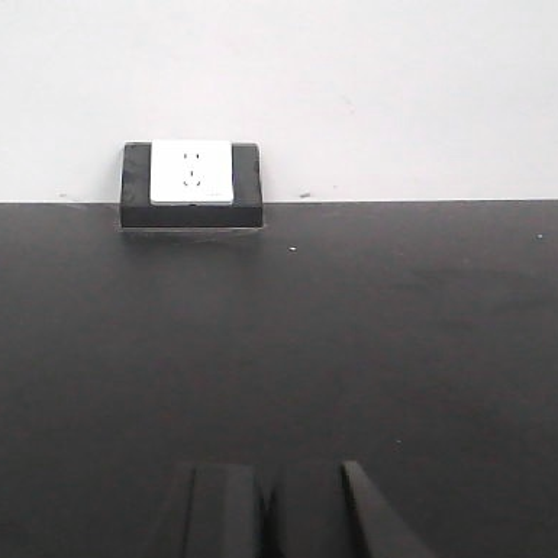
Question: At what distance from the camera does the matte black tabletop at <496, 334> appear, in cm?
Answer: 54.1

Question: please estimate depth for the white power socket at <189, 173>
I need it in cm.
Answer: 74.8

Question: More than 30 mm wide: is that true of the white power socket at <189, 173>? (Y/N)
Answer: Y.

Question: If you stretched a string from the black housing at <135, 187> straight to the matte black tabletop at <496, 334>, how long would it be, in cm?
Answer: 39.5

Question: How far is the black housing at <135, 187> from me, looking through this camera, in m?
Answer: 0.739

